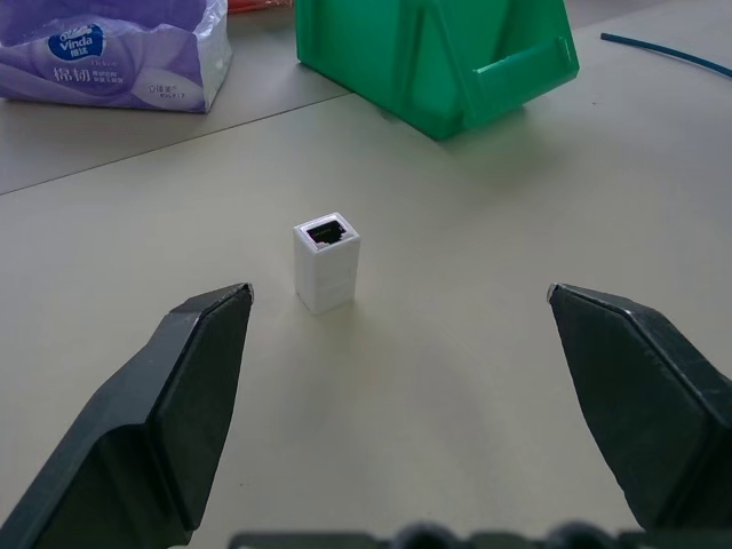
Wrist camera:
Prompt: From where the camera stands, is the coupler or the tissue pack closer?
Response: the coupler

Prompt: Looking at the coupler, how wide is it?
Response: 25 mm

